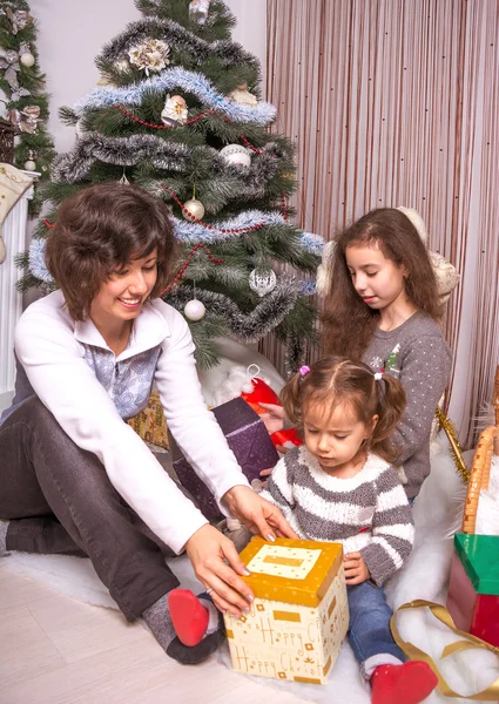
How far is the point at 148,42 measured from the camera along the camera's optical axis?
1974 mm

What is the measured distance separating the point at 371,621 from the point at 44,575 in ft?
2.26

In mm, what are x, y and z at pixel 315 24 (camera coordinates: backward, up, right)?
(-2551, 1347, 270)

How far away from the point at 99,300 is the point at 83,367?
0.46 ft

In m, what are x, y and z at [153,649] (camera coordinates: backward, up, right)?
(-1.10, -0.52, -0.17)

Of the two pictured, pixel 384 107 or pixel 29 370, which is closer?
pixel 29 370

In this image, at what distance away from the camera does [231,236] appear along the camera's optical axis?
202 centimetres

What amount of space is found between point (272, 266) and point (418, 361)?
846 millimetres

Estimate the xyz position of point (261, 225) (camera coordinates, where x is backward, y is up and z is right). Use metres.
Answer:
(-2.05, 0.42, 0.04)

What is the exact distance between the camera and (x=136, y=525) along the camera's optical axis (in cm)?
133

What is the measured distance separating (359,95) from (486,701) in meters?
2.11

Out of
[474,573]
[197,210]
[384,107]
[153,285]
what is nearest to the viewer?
[474,573]

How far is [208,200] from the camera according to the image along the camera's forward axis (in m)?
2.00

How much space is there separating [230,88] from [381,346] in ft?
3.64

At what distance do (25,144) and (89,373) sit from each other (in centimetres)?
186

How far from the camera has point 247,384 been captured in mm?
1982

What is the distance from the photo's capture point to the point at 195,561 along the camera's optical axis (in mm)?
973

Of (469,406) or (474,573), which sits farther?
(469,406)

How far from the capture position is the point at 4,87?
2555mm

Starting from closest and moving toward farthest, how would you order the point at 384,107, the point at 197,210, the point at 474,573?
the point at 474,573 → the point at 197,210 → the point at 384,107

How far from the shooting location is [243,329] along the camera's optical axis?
80.0 inches

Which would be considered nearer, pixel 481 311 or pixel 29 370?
pixel 29 370

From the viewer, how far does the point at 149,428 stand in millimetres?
2139
